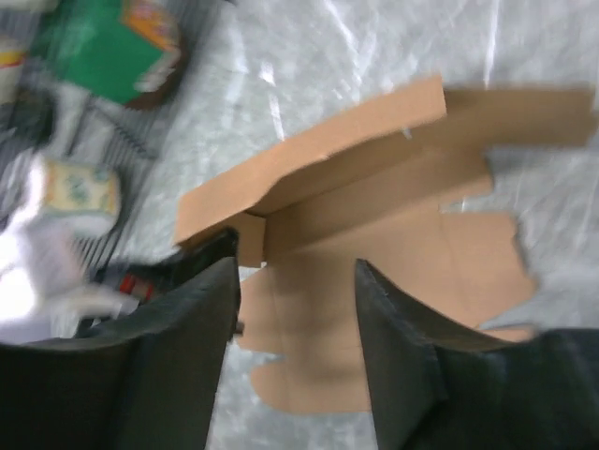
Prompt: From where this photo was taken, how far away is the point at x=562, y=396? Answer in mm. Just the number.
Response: 32

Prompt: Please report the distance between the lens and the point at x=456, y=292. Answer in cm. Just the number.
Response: 27.5

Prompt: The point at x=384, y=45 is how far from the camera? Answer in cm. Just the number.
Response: 31.9

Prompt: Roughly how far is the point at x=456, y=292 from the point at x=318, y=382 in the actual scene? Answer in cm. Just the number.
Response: 14.6

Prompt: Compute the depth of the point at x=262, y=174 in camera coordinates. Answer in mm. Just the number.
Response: 243

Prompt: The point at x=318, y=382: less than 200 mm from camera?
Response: No

